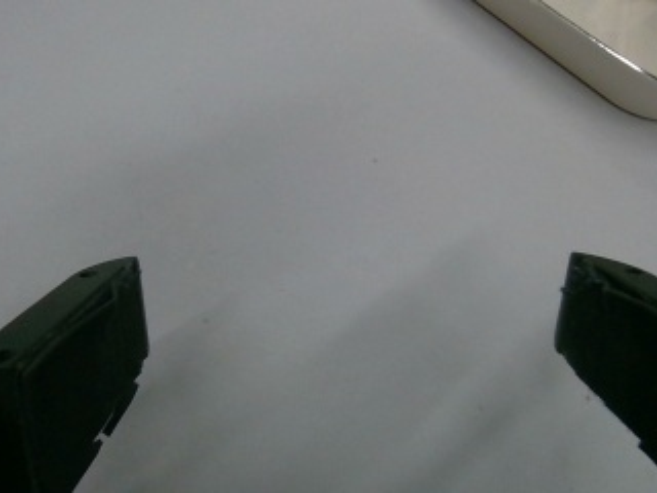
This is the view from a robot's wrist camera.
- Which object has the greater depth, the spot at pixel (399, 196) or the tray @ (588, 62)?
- The tray @ (588, 62).
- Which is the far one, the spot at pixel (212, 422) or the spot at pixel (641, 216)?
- The spot at pixel (641, 216).
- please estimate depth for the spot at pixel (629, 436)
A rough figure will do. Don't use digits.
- One hundred twelve millimetres.
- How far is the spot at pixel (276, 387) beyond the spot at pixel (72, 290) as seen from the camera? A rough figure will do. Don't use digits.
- Thirty-nine millimetres.
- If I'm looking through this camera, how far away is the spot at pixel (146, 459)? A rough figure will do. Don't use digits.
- Ninety-eight millimetres.
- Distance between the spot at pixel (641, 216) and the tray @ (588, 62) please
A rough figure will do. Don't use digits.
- Fifty-nine millimetres.
